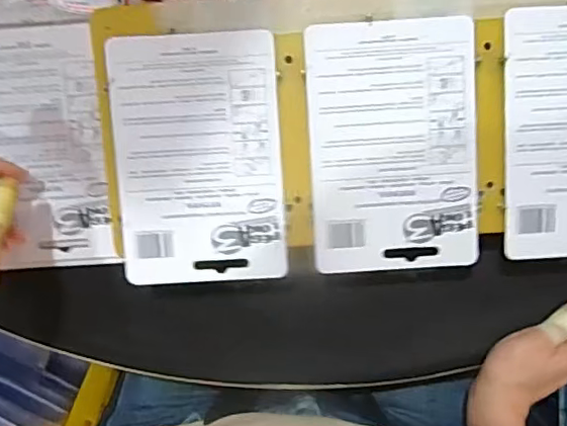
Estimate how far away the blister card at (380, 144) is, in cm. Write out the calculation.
Edges: (391, 19), (391, 269)
Actual size ≈ 16.6 cm
Size in pixels = 269 - 19 = 250 px
Focal length ≈ 590 px
Depth = focal length × actual size / size in pixels = 590 × 16.6 / 250 = 39.2 cm
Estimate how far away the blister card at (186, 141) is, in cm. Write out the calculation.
Edges: (195, 33), (195, 281)
Actual size ≈ 16.7 cm
Size in pixels = 281 - 33 = 248 px
Depth = focal length × actual size / size in pixels = 590 × 16.7 / 248 = 39.7 cm
